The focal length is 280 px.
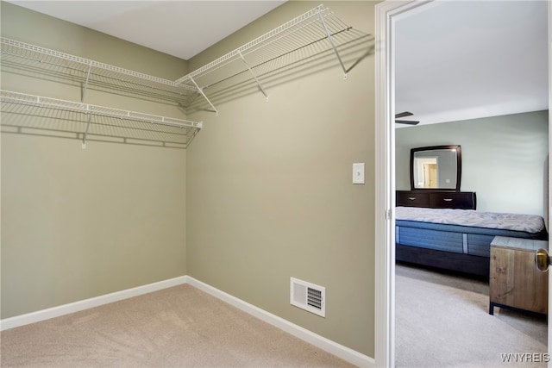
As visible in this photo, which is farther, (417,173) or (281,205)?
(417,173)

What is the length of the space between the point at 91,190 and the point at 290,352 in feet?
6.96

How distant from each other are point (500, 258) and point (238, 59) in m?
2.83

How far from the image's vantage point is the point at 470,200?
5.44m

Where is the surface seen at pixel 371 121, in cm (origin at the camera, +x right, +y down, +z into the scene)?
(56, -37, 167)

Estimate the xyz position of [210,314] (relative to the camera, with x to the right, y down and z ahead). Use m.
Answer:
(-0.55, 1.10, 2.38)

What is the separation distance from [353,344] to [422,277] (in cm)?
217

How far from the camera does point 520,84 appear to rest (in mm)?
3576

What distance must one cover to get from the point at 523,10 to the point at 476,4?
39cm

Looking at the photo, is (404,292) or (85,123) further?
(404,292)

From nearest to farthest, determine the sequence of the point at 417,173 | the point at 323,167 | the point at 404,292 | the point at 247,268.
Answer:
the point at 323,167 → the point at 247,268 → the point at 404,292 → the point at 417,173

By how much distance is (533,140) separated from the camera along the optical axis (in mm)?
4984

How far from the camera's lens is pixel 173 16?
2.29m

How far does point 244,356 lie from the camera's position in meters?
1.83

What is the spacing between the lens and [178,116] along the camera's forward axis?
3.12 meters

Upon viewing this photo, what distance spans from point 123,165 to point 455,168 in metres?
5.89

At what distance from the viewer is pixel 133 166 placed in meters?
2.77

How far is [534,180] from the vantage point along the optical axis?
4930 mm

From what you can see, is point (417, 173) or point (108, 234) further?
point (417, 173)

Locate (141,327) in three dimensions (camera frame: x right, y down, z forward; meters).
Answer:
(-1.03, 1.10, 2.18)

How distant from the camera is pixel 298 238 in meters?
2.07

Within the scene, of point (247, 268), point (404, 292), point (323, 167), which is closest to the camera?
point (323, 167)

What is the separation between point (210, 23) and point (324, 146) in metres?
1.48
